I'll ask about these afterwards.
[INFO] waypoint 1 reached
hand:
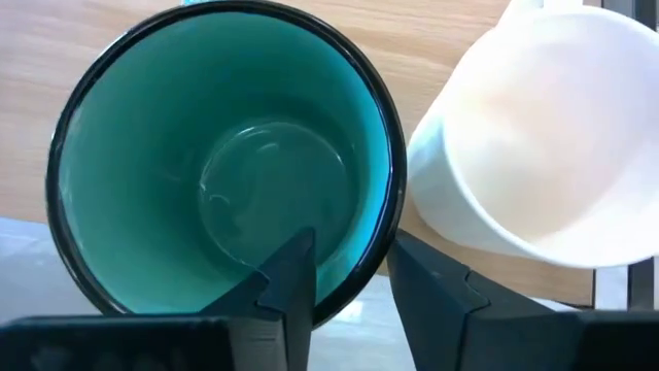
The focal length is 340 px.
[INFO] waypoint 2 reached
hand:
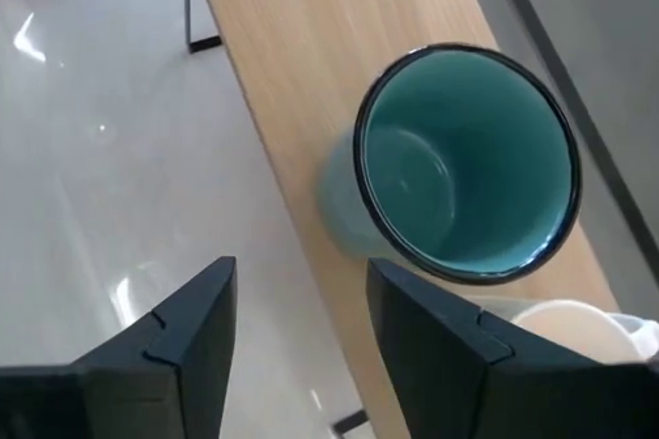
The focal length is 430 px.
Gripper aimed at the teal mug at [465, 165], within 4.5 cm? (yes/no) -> no
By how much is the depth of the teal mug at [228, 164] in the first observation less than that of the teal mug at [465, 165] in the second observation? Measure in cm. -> 10.5 cm
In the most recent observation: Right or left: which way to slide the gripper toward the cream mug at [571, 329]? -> right
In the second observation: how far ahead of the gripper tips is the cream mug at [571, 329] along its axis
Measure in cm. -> ~7.1 cm
